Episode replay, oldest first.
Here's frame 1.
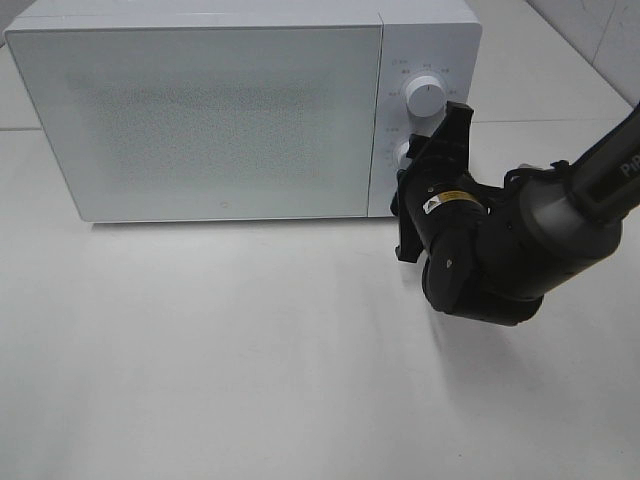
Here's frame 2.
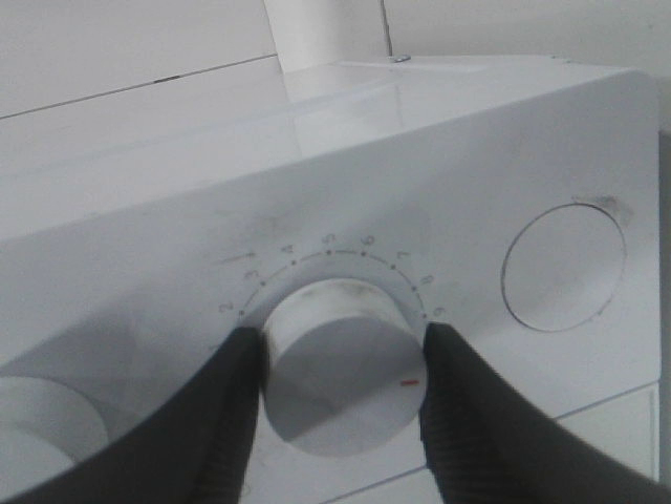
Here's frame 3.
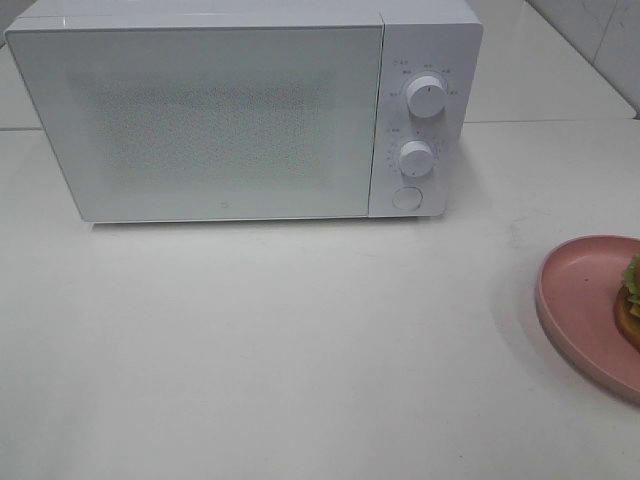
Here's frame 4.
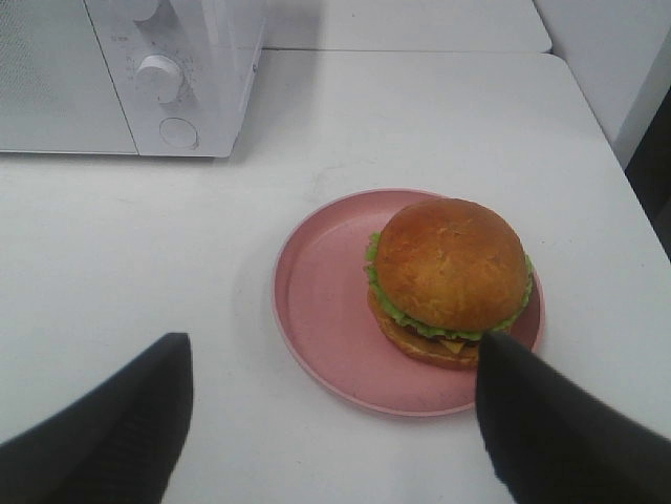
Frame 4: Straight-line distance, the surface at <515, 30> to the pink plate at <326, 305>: 53 centimeters.
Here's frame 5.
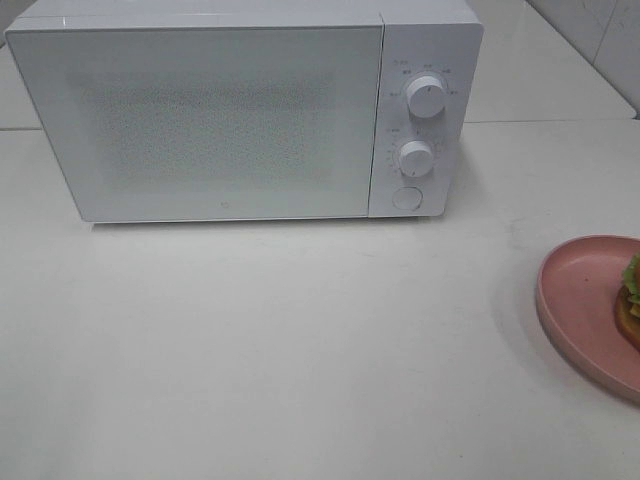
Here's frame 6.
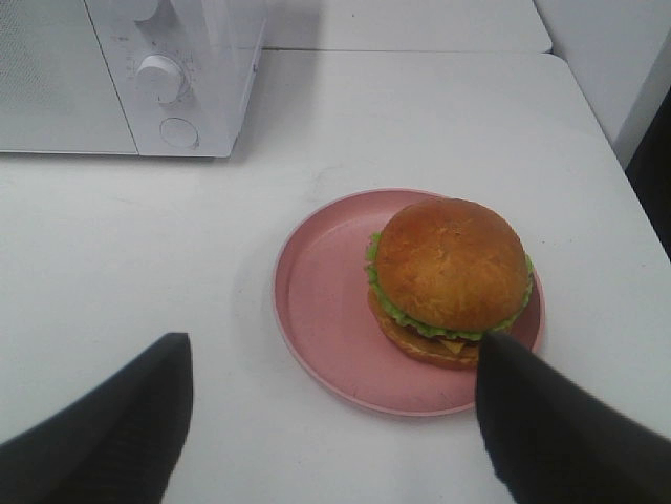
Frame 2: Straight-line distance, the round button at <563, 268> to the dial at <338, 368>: 7 centimeters.
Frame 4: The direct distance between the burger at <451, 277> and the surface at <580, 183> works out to 27 centimeters.
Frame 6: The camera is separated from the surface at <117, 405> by 8 centimeters.
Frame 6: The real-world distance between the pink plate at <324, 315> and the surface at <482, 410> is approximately 30 centimeters.
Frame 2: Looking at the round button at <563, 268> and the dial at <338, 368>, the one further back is the round button.
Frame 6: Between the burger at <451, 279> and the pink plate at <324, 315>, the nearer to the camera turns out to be the burger.
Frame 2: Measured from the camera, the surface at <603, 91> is 12 centimeters away.
